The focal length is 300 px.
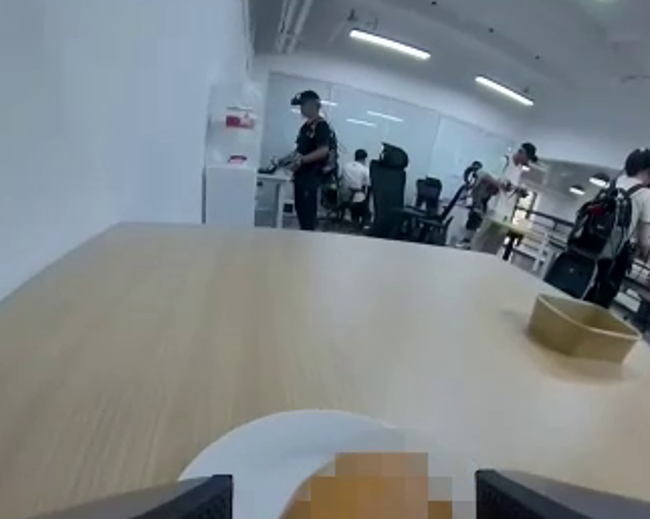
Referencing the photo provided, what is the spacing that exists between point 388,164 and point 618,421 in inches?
82.57

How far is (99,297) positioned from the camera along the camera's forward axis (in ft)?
0.97

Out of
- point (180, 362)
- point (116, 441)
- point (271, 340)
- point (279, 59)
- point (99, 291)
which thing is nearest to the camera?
point (116, 441)

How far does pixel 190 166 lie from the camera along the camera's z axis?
1.31 m

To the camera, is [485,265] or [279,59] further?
[279,59]

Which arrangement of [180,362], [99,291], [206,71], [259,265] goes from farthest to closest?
[206,71] → [259,265] → [99,291] → [180,362]

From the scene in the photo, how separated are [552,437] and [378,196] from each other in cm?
193.9

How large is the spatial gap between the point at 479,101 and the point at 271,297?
561.6 centimetres

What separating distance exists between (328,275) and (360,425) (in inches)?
11.65

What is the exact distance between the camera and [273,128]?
4.53 meters

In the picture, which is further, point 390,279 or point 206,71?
point 206,71

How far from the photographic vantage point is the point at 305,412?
0.17m

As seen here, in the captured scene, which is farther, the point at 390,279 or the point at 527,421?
the point at 390,279

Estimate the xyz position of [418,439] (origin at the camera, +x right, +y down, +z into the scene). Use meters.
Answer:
(0.059, 0.112, 0.164)

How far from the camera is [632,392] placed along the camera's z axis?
0.24 metres

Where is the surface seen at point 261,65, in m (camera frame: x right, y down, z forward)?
(-0.940, -2.833, 4.254)

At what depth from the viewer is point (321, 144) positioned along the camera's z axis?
2756 mm

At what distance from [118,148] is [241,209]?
1.10 meters

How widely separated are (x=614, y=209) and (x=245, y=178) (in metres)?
2.02

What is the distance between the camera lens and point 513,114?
4628 mm

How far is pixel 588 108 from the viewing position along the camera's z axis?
3654 millimetres

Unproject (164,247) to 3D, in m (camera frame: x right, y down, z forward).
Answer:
(-0.264, -0.027, 0.488)

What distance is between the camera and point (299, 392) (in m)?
0.20
